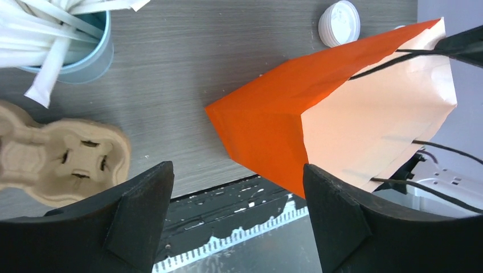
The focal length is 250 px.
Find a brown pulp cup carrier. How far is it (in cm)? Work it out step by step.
Pixel: (66, 156)
Edge pixels: (48, 205), (68, 119)
Size in the image = sqrt((68 - 48)**2 + (205 - 119)**2) = 88 px
Physical size ~ 10.3 cm
Distance from the camera = focal length * physical size / size in the image = 250 * 10.3 / 88 = 29.3 cm
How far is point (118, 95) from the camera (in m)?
0.37
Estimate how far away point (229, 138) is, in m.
0.40
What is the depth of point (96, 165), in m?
0.34
